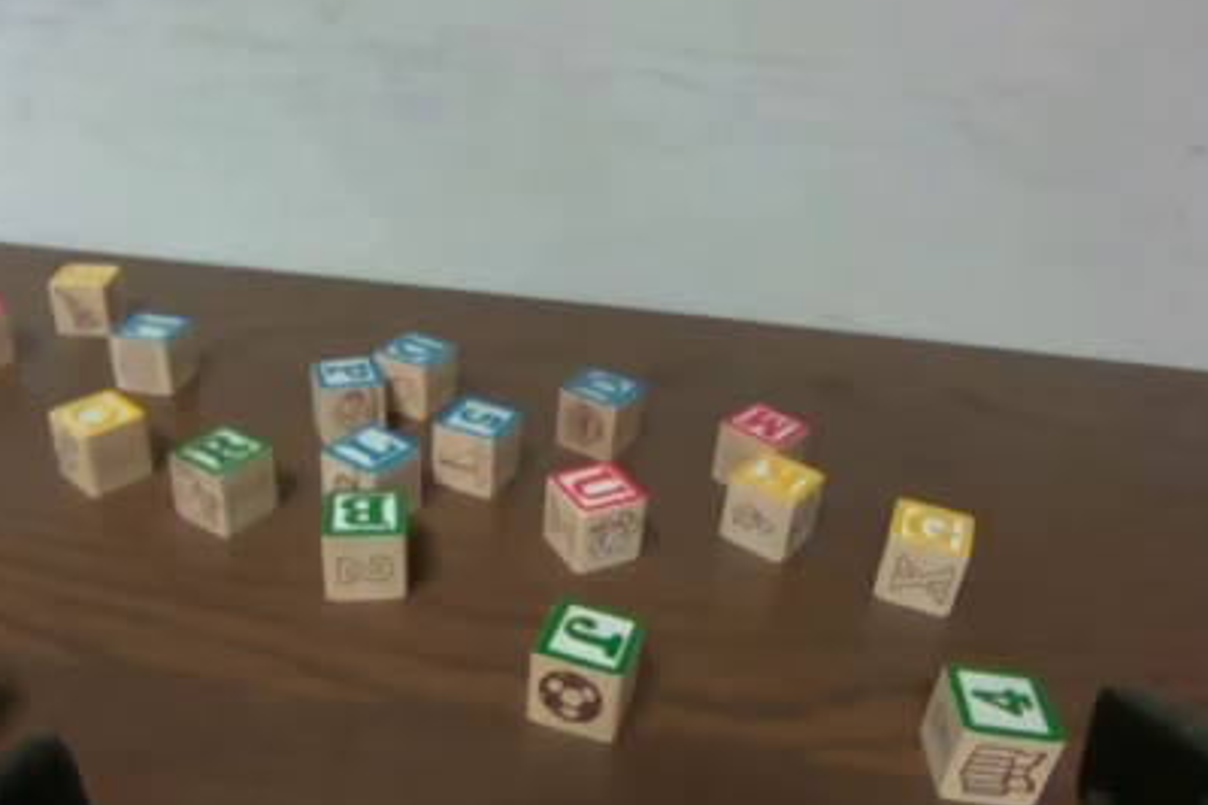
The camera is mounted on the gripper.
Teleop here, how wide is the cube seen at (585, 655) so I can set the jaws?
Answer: 1.3 inches
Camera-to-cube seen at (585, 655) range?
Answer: 12.2 inches
